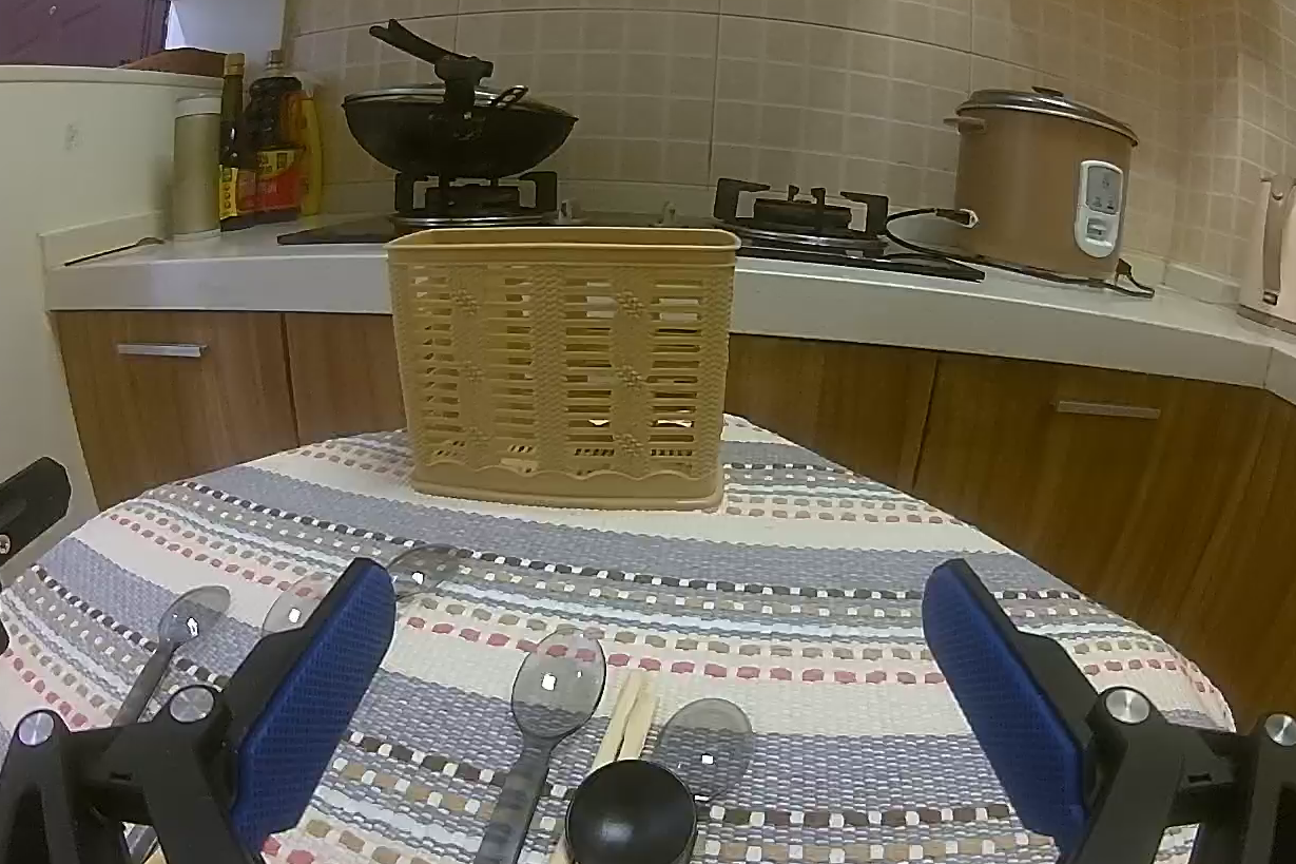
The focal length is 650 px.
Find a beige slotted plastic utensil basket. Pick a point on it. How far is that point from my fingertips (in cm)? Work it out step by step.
Where the fingertips would meet: pixel (670, 570), depth: about 12.9 cm
Beige slotted plastic utensil basket: pixel (559, 360), depth: about 33.0 cm
Forward = object depth - fingertip depth = 33.0 - 12.9 = 20.1 cm
Right of the fingertips: about -5.5 cm
Down from the fingertips: about -5.3 cm
Straight-line distance = sqrt(forward^2 + right^2 + down^2) = sqrt(20.1^2 + (-5.5)^2 + (-5.3)^2) = 21.5 cm
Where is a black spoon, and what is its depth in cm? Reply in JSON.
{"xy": [629, 812], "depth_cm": 15.8}
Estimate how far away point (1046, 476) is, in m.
0.569
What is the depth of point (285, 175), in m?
0.882
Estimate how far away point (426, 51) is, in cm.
69.2
